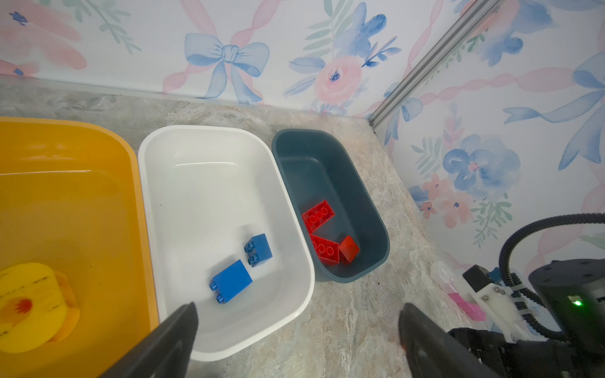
If the yellow tub @ (72, 213) slid sideways at a constant speed, which way, right or left, would get it out of the photo sooner?

Left

When the gripper slides sideways to push the blue block @ (232, 280), which side of the gripper trails, left or right, from the camera's view?

Right

